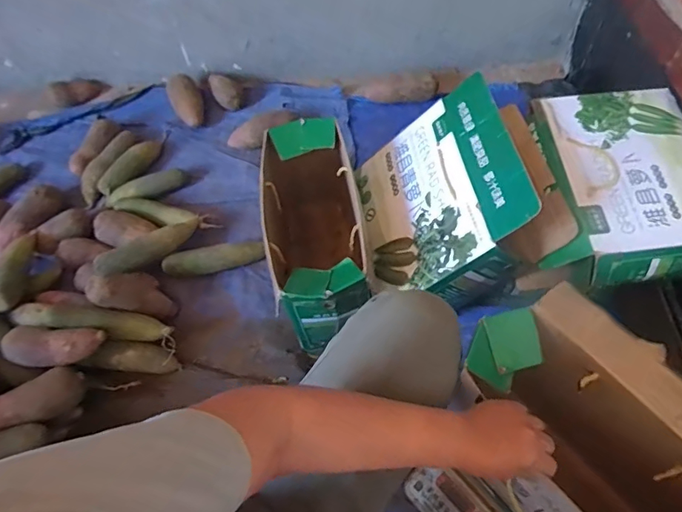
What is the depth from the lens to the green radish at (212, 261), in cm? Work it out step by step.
Edges: (162, 268), (263, 249)
Physical span across the view ≈ 21.9 cm
Apparent span = sqrt((263 - 162)^2 + (268 - 249)^2) = 103 px
Focal length ≈ 480 px
Distance from the camera = focal length * physical span / apparent span = 480 * 21.9 / 103 = 102.1 cm
